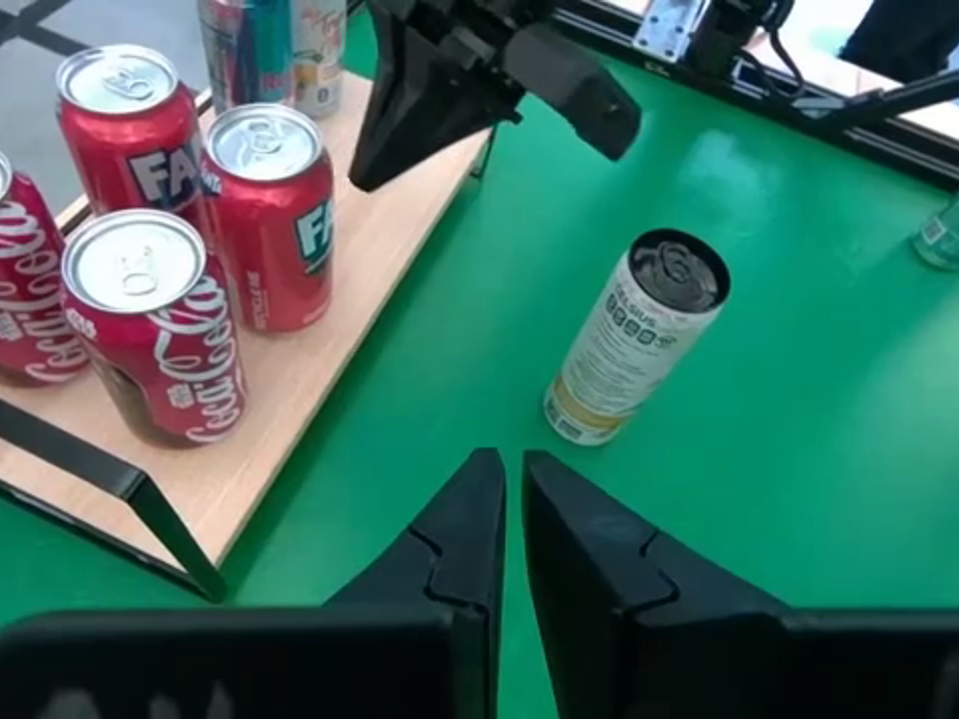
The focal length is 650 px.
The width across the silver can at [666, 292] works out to 52 millimetres.
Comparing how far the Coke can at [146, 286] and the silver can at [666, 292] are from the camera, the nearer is the Coke can.
